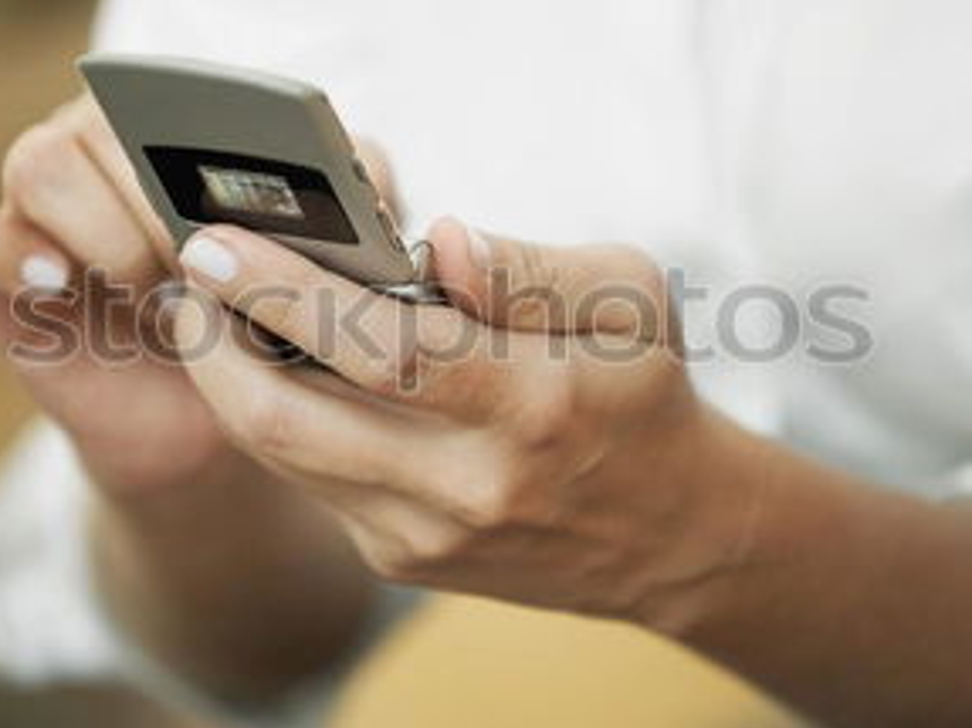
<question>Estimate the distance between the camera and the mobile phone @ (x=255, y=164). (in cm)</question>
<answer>70</answer>
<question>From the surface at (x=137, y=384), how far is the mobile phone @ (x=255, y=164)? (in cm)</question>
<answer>13</answer>
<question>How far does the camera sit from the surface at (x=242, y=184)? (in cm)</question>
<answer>71</answer>
